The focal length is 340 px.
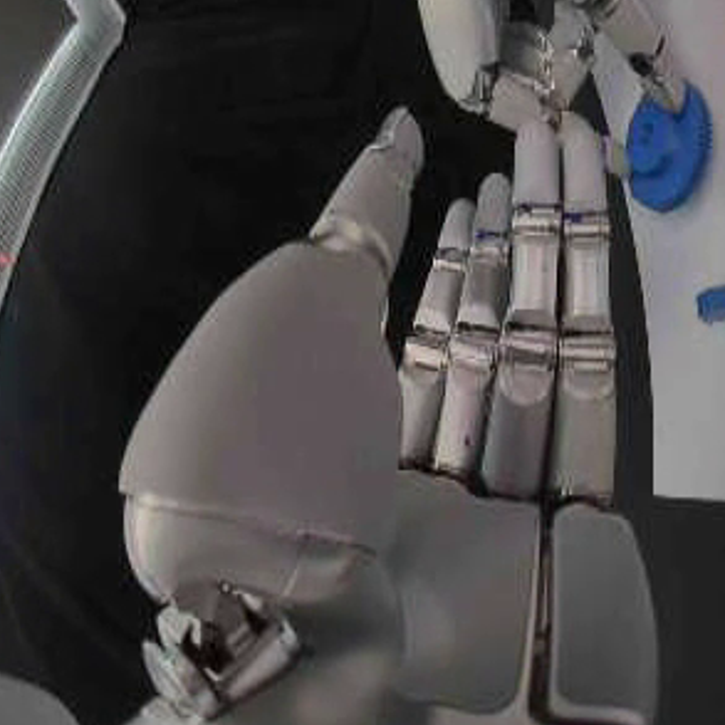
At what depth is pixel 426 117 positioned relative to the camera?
2.165ft

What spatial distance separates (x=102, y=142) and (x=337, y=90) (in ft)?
2.994

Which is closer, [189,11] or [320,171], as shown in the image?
[320,171]

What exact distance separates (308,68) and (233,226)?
0.409m

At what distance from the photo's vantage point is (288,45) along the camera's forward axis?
778 millimetres

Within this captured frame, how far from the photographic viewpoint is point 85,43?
2.944ft

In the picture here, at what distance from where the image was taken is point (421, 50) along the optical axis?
0.685 metres

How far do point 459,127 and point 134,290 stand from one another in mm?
857

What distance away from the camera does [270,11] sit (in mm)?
822

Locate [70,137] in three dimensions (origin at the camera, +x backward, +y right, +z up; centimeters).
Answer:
(-93.9, -122.0, 66.6)

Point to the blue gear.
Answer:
(666,147)

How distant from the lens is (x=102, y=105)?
0.943 meters

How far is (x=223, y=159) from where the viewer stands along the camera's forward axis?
0.755 meters

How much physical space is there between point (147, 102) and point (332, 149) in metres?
0.771

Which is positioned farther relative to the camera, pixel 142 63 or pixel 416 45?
pixel 142 63

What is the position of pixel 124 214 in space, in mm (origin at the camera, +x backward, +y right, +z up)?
(-801, -700, 314)

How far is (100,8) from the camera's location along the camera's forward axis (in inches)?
35.15
